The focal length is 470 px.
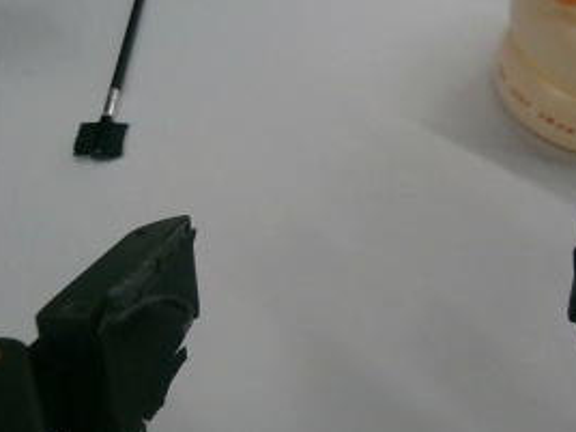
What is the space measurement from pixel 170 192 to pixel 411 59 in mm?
153

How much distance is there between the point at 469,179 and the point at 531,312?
0.069m

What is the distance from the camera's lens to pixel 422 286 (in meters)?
0.190

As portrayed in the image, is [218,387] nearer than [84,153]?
Yes

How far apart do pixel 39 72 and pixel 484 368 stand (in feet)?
0.992

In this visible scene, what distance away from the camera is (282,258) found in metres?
0.207

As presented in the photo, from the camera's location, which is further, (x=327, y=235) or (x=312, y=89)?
(x=312, y=89)

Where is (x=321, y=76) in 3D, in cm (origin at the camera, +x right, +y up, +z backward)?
(2.0, 8.0, -26.7)

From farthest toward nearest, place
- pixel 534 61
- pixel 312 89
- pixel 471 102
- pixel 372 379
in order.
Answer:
pixel 312 89 → pixel 471 102 → pixel 534 61 → pixel 372 379

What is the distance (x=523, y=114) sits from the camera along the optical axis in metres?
0.211

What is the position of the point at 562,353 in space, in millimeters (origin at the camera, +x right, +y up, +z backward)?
(104, -52, -166)

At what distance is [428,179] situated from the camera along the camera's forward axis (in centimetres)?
21.8

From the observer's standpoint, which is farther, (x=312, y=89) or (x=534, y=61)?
(x=312, y=89)

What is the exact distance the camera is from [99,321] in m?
0.069

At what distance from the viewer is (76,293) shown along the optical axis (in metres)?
0.072

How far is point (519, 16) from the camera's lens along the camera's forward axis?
0.644 feet

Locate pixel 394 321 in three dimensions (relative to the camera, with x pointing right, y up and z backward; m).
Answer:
(0.043, -0.042, -0.184)

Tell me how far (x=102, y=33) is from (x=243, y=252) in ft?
0.657

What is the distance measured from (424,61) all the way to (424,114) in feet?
0.139

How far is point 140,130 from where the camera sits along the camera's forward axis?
0.264 metres

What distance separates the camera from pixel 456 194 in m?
0.211

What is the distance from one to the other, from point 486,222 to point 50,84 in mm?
263

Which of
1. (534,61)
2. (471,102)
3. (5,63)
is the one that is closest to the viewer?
(534,61)
